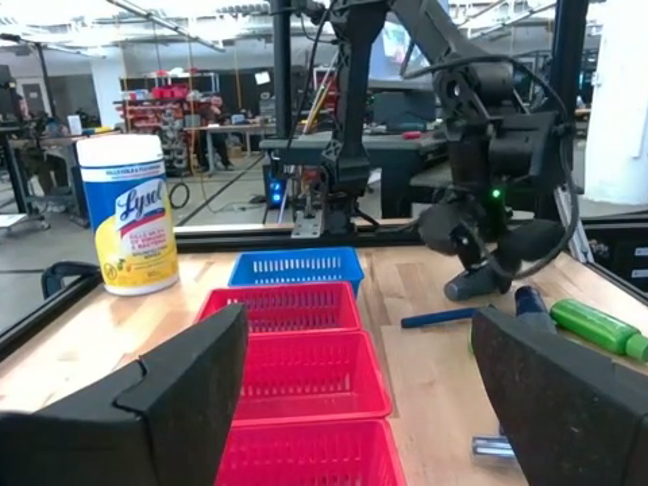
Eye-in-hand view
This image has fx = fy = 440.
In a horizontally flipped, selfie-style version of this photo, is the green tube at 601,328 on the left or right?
left
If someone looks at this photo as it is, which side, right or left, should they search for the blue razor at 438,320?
right
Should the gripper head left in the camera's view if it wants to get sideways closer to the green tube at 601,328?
no
